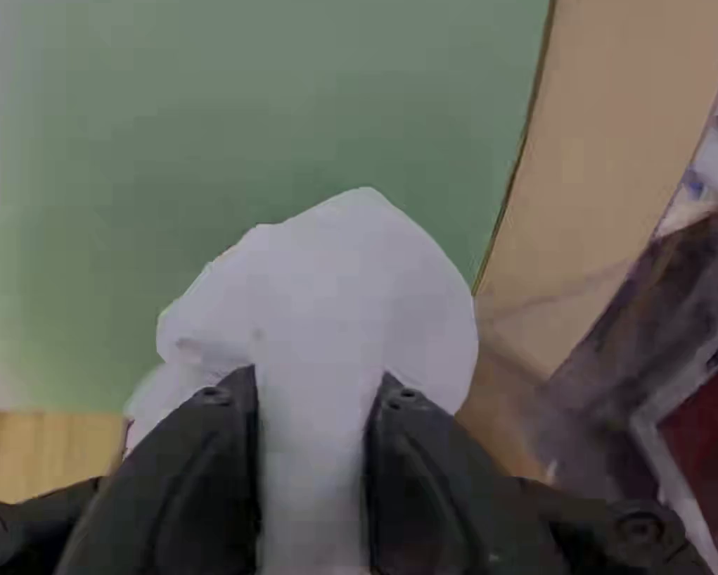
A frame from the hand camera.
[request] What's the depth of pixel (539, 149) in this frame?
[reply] About 31.4 cm from the camera.
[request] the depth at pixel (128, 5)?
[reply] Around 13.7 cm.
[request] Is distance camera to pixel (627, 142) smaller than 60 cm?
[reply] yes
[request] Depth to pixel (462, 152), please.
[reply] I'd estimate 26.6 cm.
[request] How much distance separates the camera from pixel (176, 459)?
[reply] About 7.1 cm from the camera.
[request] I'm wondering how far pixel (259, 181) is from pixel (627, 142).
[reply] approx 40.5 cm
